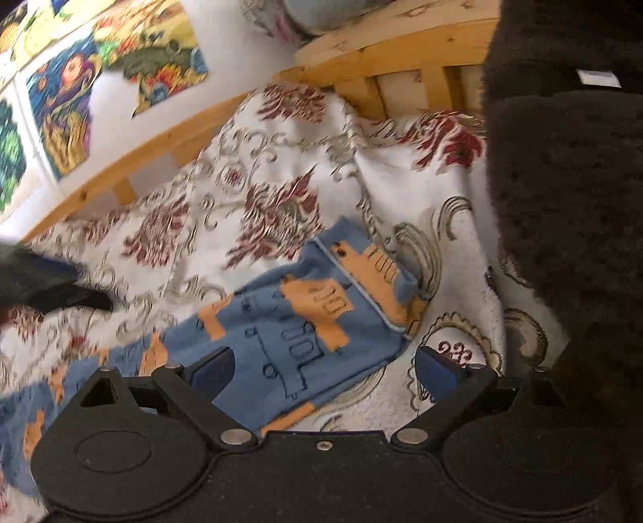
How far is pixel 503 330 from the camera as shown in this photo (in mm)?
139

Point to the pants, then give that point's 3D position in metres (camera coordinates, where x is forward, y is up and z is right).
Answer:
[289,322], at (0.228, -0.036, -0.028)

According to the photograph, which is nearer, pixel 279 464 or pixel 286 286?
pixel 279 464

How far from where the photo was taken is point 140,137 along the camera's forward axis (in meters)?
0.625

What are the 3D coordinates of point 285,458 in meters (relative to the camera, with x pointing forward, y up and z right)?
(0.050, -0.035, -0.008)

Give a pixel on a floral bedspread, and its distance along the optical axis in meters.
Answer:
(261, 193), 0.399 meters

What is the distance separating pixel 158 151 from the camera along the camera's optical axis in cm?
61.6

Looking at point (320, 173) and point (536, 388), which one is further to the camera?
point (320, 173)

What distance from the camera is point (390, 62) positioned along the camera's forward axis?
1.180 feet

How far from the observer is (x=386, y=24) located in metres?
0.329

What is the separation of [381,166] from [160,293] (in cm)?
29.8

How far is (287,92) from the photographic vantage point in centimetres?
52.2

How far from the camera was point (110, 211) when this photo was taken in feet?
1.843

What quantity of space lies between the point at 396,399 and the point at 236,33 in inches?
36.20

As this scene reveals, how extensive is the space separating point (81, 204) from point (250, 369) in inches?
28.26

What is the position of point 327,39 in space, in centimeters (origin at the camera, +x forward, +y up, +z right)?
(47.7, 48.7, 0.2)

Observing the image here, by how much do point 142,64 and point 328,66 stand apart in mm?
515

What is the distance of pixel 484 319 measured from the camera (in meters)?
0.146
